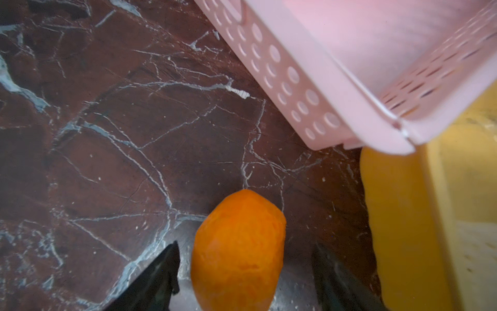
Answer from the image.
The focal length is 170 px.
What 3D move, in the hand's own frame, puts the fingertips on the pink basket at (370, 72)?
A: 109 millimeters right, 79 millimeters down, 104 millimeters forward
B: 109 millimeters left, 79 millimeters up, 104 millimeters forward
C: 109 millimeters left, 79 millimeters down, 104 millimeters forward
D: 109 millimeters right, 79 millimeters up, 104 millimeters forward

D

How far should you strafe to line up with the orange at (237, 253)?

3 millimeters left.

